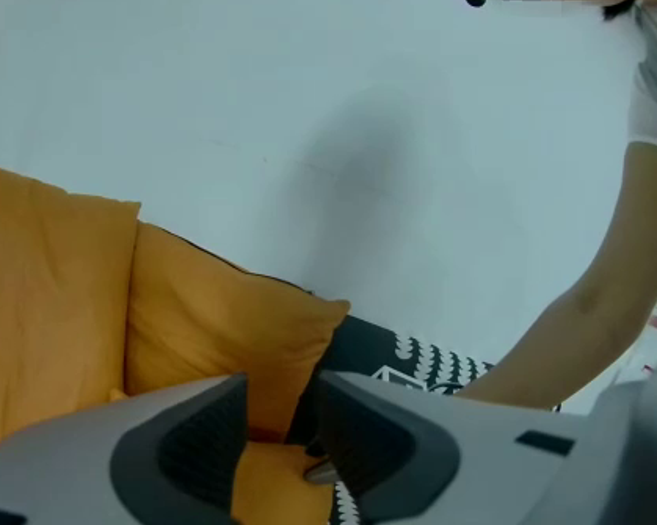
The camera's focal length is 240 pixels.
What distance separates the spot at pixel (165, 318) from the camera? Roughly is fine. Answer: about 33 cm
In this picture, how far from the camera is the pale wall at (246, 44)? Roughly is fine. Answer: about 43 cm
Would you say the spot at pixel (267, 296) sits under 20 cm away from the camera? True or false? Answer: false
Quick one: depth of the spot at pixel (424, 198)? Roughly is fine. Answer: about 54 cm
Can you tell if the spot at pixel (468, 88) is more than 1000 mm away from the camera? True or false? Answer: false
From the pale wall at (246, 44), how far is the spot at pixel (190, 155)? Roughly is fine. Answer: about 32 cm
